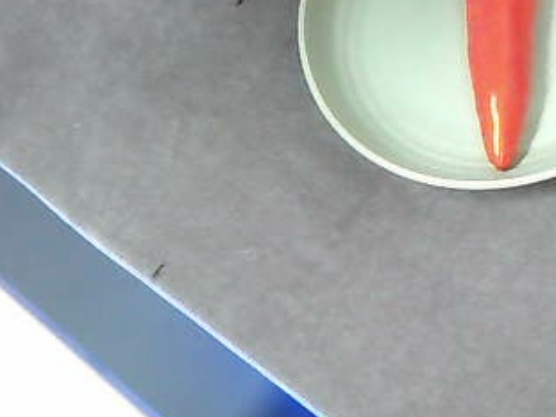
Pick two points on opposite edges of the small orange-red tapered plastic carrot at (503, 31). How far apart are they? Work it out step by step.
Real span ~ 3.0 cm
Opposite edges: (467, 31), (533, 31)
Span in the image = 533 - 467 = 66 px
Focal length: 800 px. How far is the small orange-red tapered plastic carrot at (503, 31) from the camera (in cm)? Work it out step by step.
Distance = focal length * real span / span in the image = 800 * 3.0 / 66 = 36.4 cm
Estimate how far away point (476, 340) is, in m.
0.366
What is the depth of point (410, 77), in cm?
40.6
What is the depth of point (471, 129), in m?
0.389
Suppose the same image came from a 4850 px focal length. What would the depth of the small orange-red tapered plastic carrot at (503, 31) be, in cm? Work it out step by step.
Distance = focal length * real span / span in the image = 4850 * 3.0 / 66 = 220.5 cm
